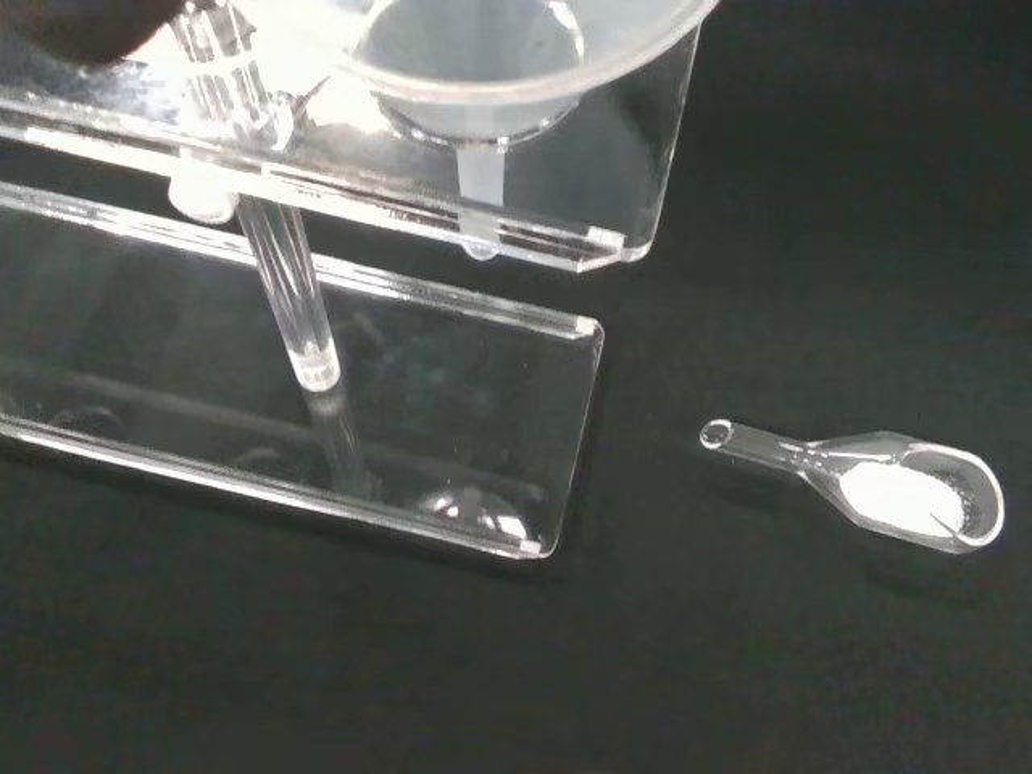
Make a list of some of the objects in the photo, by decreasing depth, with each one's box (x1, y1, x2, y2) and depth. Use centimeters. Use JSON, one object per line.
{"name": "clear acrylic rack", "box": [0, 0, 716, 560], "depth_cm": 36.3}
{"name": "clear glass weighing scoop", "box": [700, 419, 1005, 553], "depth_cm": 35.2}

